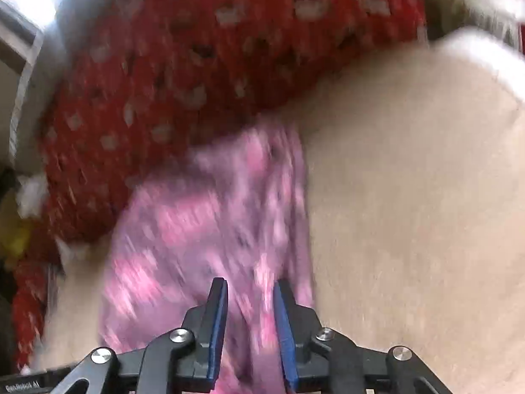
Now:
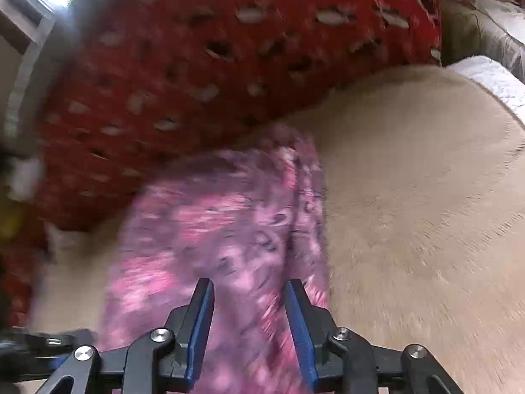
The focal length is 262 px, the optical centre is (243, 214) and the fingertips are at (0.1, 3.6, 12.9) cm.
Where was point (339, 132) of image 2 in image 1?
[323, 122]
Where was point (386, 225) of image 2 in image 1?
[373, 212]
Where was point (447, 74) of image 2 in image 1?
[436, 54]
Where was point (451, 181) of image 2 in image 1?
[442, 161]
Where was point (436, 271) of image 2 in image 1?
[428, 256]
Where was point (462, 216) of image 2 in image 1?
[455, 195]
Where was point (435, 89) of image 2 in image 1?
[423, 70]
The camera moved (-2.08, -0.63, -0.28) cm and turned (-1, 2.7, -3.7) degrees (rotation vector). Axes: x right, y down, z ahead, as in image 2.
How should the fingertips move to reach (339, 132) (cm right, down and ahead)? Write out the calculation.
Same point in image 1: (323, 122)
Lens distortion: too large to triangulate
Depth by eye ~ 22.9 cm
Right of the camera ~ 9.2 cm
Down from the camera ~ -7.8 cm
Offset = (right, down, depth) - fingertips = (9.2, -7.8, 22.9) - (0.1, 3.6, 12.9) = (9.1, -11.4, 10.0) cm
Between the fingers? no
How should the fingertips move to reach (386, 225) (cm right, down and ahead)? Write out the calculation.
Same point in image 1: (373, 212)
Lens distortion: too large to triangulate
Depth by eye ~ 15.1 cm
Right of the camera ~ 9.2 cm
Down from the camera ~ 0.7 cm
Offset = (right, down, depth) - fingertips = (9.2, 0.7, 15.1) - (0.1, 3.6, 12.9) = (9.1, -2.9, 2.2) cm
Between the fingers? no
